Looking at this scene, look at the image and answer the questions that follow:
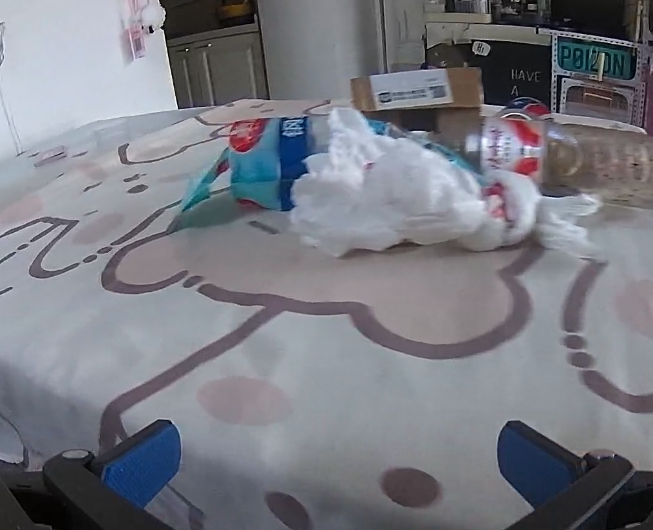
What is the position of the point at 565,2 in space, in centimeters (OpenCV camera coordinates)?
(116.5, -134.9, 193.0)

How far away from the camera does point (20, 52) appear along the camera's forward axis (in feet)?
2.970

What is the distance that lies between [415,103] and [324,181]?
195 millimetres

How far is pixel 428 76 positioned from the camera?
0.442m

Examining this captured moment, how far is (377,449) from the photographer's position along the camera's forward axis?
17.7 cm

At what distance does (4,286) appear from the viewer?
0.343 m

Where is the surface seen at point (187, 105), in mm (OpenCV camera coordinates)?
(-846, -993, 2763)

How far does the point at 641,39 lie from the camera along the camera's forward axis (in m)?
1.540

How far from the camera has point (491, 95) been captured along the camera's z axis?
6.822 feet

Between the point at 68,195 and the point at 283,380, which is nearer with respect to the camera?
the point at 283,380

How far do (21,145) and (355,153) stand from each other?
1034mm

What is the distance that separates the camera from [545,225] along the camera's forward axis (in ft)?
0.979

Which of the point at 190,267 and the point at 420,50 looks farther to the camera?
the point at 420,50

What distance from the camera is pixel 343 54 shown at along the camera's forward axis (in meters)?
2.261

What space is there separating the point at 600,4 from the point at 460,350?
2477mm

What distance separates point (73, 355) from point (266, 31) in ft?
7.950

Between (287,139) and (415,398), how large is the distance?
0.236 meters

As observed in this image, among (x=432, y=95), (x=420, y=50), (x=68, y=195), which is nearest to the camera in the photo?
(x=432, y=95)

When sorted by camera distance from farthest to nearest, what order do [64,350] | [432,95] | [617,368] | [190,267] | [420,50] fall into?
[420,50], [432,95], [190,267], [64,350], [617,368]

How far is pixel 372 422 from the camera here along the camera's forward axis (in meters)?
0.189

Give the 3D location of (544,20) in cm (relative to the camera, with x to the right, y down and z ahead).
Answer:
(97.6, -115.0, 184.1)

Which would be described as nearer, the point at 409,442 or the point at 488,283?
the point at 409,442

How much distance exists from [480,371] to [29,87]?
119.6cm
